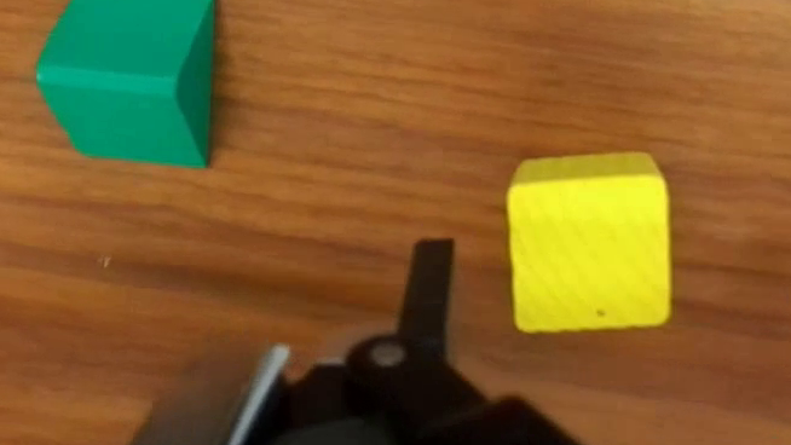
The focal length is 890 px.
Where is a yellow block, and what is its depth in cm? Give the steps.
Pixel: (587, 200)
Edges: (511, 247), (669, 237)
Size in the image = sqrt((669 - 511)^2 + (247 - 237)^2) = 158 px
Real size: about 3.2 cm
Distance = focal length * real size / size in the image = 890 * 3.2 / 158 = 18.0 cm
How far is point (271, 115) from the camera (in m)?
0.207
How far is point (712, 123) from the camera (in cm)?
20.0
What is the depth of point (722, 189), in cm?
20.3
